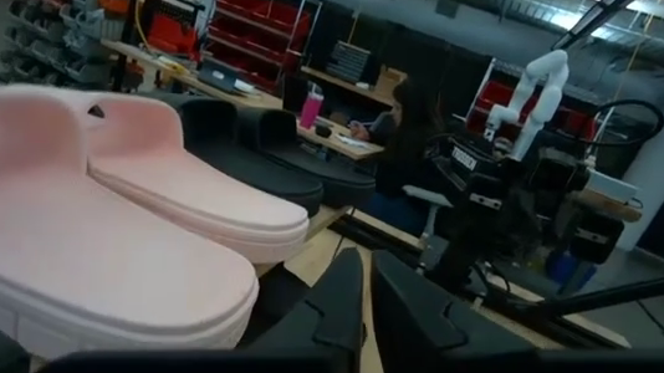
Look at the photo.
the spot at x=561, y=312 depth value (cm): 67.5
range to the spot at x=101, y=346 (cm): 13.1
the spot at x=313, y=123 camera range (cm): 229.8
